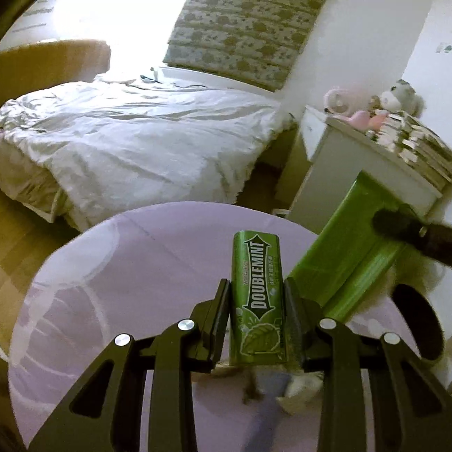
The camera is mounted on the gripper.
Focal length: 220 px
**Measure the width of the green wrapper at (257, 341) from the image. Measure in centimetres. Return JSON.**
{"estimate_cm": 2.4}

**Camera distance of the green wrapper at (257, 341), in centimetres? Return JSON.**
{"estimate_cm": 9.2}

